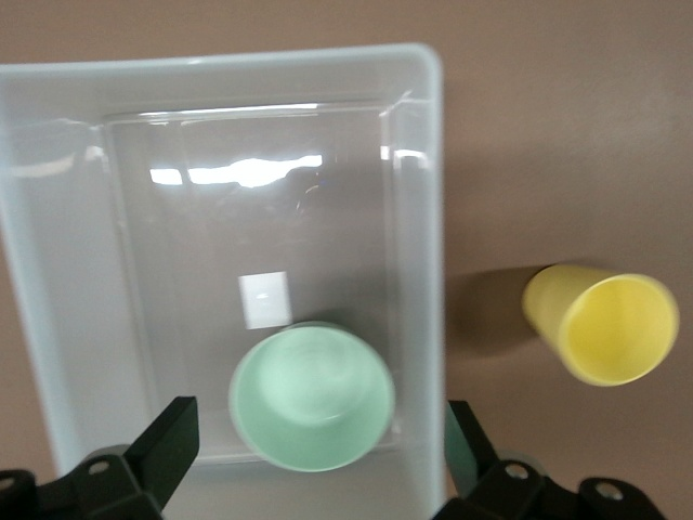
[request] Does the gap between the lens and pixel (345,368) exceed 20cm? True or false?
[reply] true
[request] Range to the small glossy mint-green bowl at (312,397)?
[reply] about 36.6cm
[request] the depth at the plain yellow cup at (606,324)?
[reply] about 33.2cm
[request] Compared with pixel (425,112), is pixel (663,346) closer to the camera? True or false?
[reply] false
